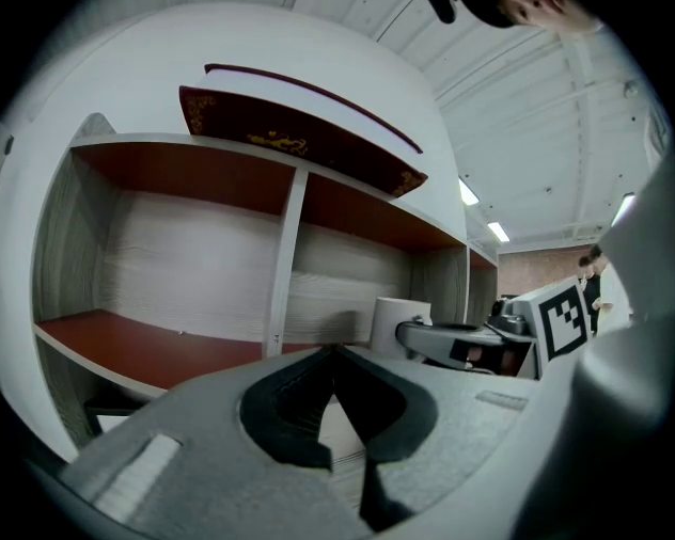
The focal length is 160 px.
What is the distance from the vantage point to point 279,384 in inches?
2.39

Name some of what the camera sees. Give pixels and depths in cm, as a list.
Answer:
- cup (386, 318): 18.6 cm

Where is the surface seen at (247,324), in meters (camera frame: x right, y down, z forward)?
(-0.132, 0.081, 0.211)

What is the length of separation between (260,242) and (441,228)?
27.4 centimetres

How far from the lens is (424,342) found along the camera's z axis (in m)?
0.137

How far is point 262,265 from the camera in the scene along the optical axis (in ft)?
0.740

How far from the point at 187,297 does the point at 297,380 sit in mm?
218

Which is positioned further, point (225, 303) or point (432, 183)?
point (432, 183)

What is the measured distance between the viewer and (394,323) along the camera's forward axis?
0.583 ft

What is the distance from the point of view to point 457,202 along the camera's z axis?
20.28 inches

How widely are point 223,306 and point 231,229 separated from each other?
112 millimetres

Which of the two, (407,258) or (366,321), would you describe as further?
(407,258)

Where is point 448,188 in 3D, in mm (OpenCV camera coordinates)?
(407, -301, 488)

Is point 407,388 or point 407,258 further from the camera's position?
point 407,258

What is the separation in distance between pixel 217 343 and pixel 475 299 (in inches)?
24.76

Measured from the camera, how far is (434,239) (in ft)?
0.832

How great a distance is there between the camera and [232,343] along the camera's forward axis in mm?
191

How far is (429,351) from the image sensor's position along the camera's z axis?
0.430 ft
